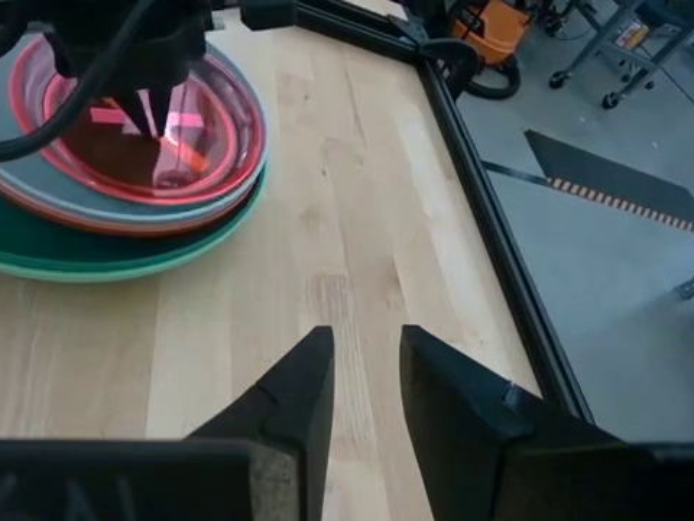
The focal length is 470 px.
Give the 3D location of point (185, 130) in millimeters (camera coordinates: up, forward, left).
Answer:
(89, 315, 111)

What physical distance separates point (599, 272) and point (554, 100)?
1.58 m

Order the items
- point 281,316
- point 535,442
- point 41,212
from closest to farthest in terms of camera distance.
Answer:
point 535,442 → point 41,212 → point 281,316

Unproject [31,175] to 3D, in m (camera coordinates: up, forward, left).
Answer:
(0.045, 0.237, 0.168)

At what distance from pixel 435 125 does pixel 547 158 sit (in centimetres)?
241.8

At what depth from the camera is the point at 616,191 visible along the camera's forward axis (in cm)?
283.8

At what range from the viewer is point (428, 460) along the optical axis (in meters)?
0.09

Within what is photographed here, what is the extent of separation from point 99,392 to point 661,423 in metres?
2.15

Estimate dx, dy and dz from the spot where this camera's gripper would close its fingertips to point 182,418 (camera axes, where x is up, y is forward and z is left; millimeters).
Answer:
(-67, 139, 93)

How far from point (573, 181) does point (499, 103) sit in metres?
0.66

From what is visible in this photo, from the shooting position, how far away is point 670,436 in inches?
71.58

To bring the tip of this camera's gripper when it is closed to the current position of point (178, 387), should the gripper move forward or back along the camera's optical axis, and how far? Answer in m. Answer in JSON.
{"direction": "forward", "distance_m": 0.148}

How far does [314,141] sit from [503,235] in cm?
20.5

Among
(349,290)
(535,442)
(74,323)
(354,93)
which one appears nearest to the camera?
(535,442)

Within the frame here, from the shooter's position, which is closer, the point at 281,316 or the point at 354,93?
the point at 281,316

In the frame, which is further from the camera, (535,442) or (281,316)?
(281,316)

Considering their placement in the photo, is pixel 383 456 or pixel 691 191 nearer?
pixel 383 456

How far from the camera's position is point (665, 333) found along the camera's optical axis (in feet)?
7.26

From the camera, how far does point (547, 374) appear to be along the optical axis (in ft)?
1.25

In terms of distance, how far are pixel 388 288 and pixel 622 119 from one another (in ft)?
13.24

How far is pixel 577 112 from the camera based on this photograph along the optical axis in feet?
11.03

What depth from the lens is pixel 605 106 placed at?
3689 millimetres

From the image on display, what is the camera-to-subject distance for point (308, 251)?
360 mm

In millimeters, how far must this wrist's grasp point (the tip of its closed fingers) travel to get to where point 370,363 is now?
220

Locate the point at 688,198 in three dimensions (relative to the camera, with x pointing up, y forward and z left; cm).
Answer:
(41.0, 325.2, -227.6)

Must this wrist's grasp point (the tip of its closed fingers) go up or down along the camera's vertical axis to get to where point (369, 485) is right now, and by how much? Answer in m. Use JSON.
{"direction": "down", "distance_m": 0.112}

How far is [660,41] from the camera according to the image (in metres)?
3.50
